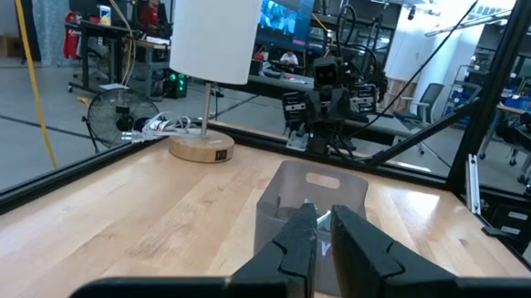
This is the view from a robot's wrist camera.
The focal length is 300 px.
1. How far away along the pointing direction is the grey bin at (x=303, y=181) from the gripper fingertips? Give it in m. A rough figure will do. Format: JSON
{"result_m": 0.35}
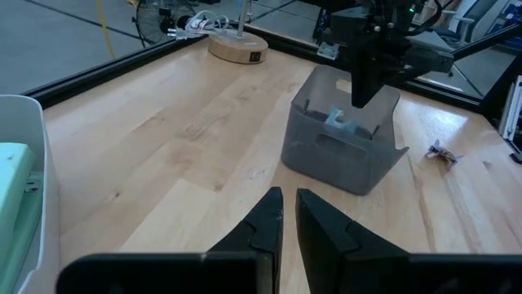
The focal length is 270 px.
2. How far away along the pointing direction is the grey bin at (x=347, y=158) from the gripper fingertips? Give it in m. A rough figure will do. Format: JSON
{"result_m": 0.18}
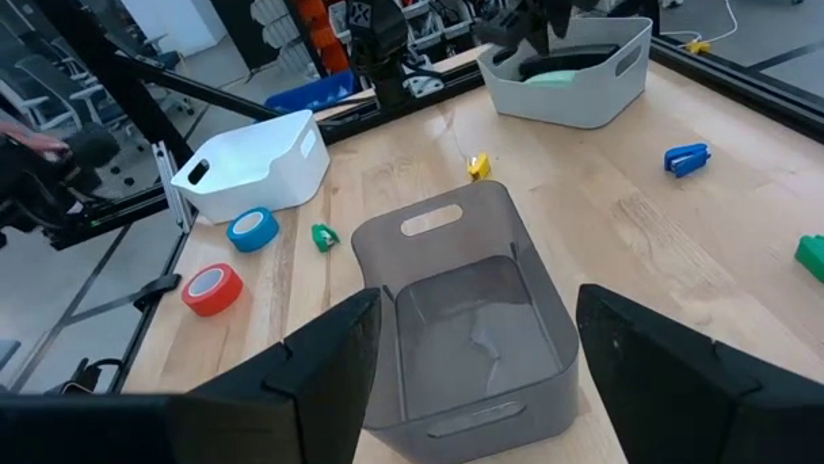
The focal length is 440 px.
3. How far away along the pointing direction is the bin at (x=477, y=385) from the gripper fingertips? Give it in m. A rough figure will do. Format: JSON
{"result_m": 0.17}
